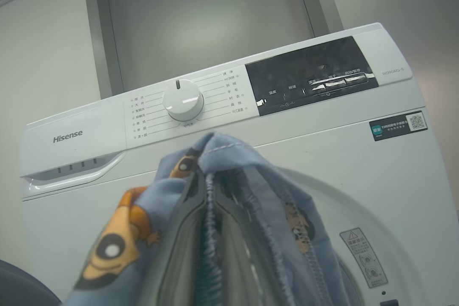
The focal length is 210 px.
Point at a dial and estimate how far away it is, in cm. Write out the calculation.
Location: (182, 97)
Edge pixels: (168, 113), (198, 88)
Apparent span = √((198 - 168)² + (113 - 88)²) = 39 px
Actual span ≈ 5.3 cm
Distance from the camera = focal length · actual span / apparent span = 210 · 5.3 / 39 = 28.5 cm
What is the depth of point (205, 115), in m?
0.299
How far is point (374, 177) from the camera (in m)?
0.250
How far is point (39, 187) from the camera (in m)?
0.317
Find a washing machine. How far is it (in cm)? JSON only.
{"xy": [360, 121], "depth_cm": 26.6}
